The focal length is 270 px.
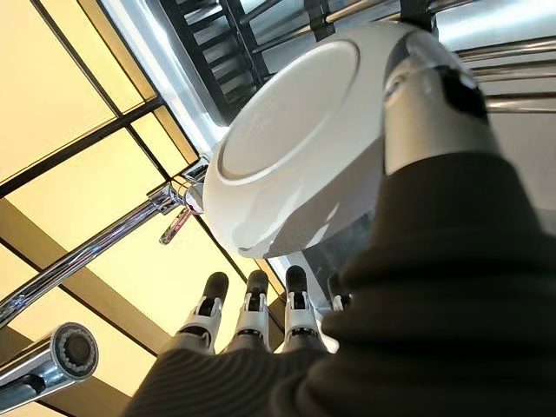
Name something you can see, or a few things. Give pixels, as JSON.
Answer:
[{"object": "dark rack", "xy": [244, 34]}, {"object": "faucet", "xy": [97, 243]}, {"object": "white plate", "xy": [287, 164]}]

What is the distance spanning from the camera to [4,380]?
17.6 cm

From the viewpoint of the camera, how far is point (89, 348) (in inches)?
8.07

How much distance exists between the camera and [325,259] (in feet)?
1.968
